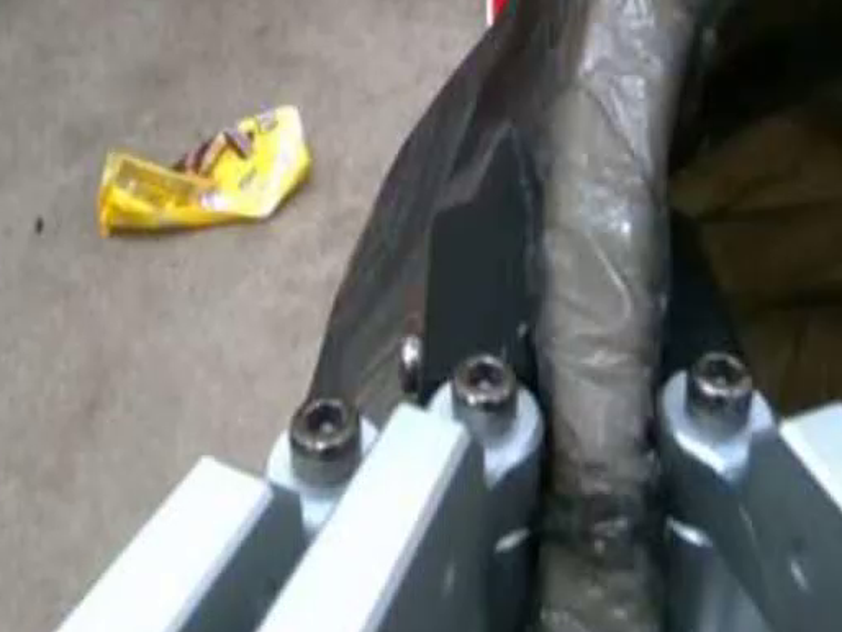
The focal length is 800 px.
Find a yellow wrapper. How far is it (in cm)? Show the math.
Location: (146, 195)
Edges: (98, 210), (308, 153)
Apparent size = sqrt((308 - 98)^2 + (210 - 153)^2) = 218 px
Real size: about 18.3 cm
Distance from the camera = focal length * real size / apparent size = 800 * 18.3 / 218 = 67.2 cm
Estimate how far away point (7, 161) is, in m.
0.725
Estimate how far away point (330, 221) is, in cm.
73.9
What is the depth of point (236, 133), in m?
0.752
